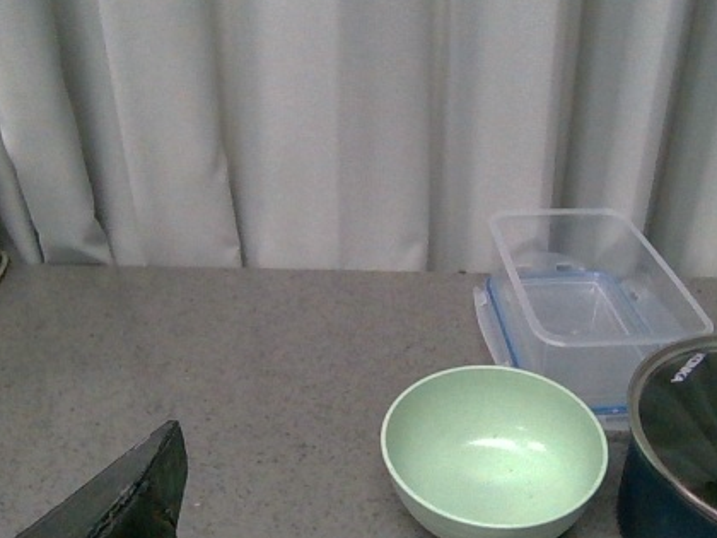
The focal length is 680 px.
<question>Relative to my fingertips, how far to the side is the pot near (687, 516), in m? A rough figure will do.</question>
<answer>0.14 metres right</answer>
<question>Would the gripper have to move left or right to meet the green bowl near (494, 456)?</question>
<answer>right</answer>
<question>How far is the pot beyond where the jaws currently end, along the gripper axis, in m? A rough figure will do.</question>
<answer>0.16 metres</answer>
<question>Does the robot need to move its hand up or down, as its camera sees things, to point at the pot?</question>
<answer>down</answer>
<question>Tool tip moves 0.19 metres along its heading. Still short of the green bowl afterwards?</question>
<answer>yes</answer>
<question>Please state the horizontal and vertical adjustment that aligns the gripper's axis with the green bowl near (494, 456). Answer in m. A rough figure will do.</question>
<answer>0.06 metres right / 0.26 metres down</answer>
